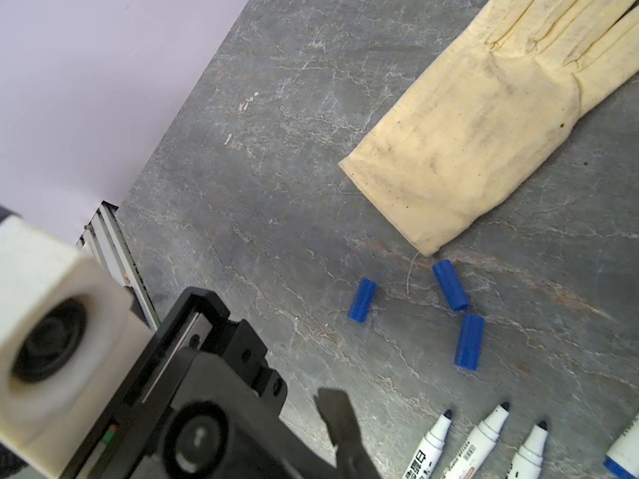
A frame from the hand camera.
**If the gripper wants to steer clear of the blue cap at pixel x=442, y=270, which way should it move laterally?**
left

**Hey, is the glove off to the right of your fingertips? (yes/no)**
yes

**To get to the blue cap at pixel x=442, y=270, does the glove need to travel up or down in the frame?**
down

